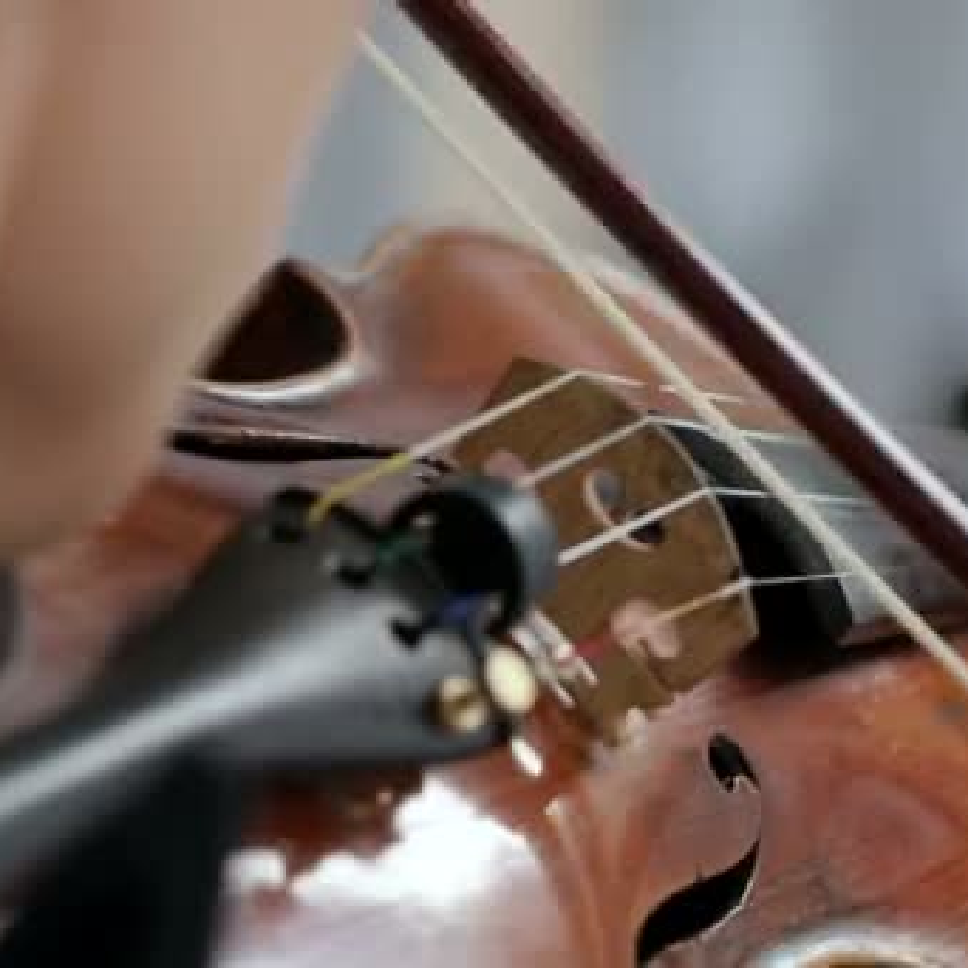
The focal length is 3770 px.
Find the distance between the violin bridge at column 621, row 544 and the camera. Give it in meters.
Approximately 0.41m.

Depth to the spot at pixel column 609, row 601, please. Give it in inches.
Approximately 16in.

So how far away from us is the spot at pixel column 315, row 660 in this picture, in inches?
Approximately 14in.

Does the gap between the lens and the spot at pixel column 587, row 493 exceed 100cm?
No.

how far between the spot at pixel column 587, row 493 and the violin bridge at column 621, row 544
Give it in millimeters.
Approximately 7mm.

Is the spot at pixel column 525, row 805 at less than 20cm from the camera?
No.

